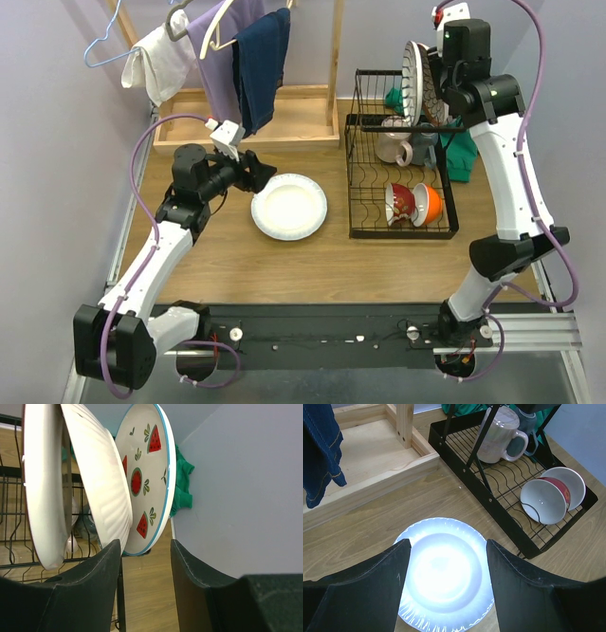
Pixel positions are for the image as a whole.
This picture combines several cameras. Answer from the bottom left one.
Prompt: From this vantage point, how far off is the watermelon plate at 147,475? Tell me briefly.
Response: In this image, the depth of the watermelon plate at 147,475 is roughly 239 mm.

Prompt: If the jaws kept going straight ahead, would they pass within 8 mm of the watermelon plate at 147,475?
Response: Nope

